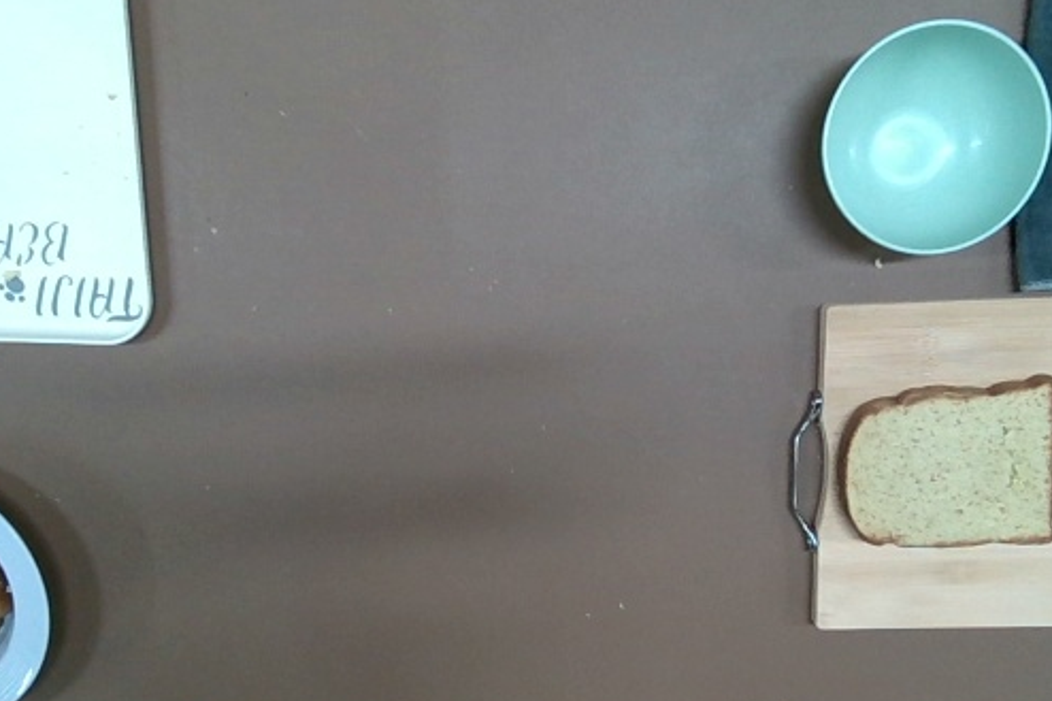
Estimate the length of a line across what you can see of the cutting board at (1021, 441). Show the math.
Actual size ≈ 23.5 cm
Edges: (1020, 296), (1024, 624)
Size in the image = √((1024 - 1020)² + (624 - 296)²) = 328 px
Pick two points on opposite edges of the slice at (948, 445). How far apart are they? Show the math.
Actual size ≈ 11.3 cm
Edges: (946, 386), (953, 546)
Size in the image = √((953 - 946)² + (546 - 386)²) = 160 px
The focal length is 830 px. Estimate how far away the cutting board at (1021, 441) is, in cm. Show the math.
Depth = focal length × actual size / size in the image = 830 × 23.5 / 328 = 59.5 cm
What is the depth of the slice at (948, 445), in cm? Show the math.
Depth = focal length × actual size / size in the image = 830 × 11.3 / 160 = 58.6 cm
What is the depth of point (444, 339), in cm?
57.9
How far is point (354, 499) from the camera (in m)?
0.609
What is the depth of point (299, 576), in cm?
62.5
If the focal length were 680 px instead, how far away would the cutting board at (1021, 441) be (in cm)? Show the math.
Depth = focal length × actual size / size in the image = 680 × 23.5 / 328 = 48.7 cm
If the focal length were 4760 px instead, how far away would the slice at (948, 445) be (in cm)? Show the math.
Depth = focal length × actual size / size in the image = 4760 × 11.3 / 160 = 336.2 cm
